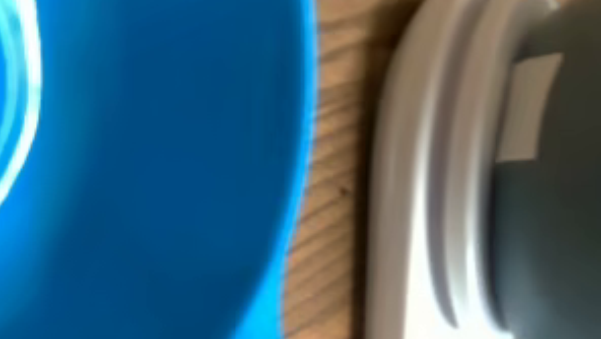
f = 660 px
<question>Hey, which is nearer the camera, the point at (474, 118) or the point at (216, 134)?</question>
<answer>the point at (216, 134)</answer>
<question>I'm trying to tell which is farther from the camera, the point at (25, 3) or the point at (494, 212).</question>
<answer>the point at (494, 212)</answer>
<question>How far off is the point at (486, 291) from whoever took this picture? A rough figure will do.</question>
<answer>roughly 23 cm</answer>
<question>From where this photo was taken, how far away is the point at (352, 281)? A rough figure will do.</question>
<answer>roughly 23 cm</answer>
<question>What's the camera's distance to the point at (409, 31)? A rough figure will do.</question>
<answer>roughly 23 cm</answer>
